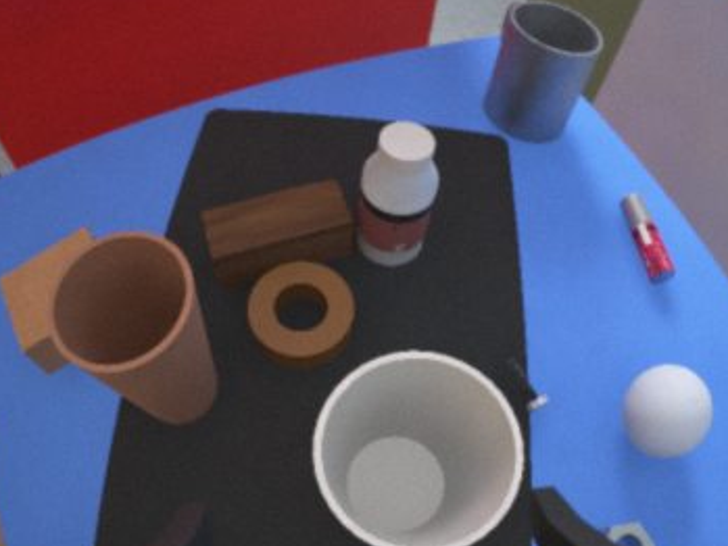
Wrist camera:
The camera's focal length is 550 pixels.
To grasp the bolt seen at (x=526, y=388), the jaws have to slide right.
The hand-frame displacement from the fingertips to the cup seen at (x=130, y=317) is 0.122 m to the left, 0.019 m up and 0.143 m forward.
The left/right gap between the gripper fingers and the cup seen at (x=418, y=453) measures 0.030 m to the right.
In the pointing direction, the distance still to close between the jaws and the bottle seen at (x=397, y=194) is 0.182 m.
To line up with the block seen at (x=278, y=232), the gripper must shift left.
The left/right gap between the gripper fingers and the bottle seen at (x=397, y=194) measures 0.019 m to the right.
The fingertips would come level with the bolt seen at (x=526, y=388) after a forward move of 0.171 m.
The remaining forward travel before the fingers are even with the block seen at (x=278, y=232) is 0.199 m.
